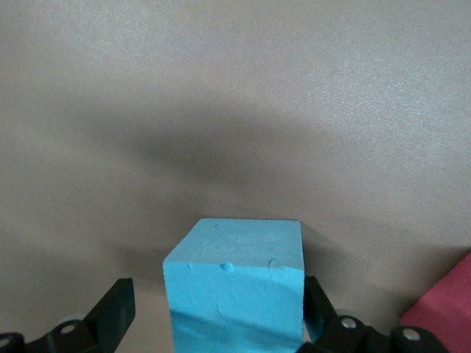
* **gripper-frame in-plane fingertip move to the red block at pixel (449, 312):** 113 mm to the right and 2 mm down
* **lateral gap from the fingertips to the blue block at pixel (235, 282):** 10 mm to the right
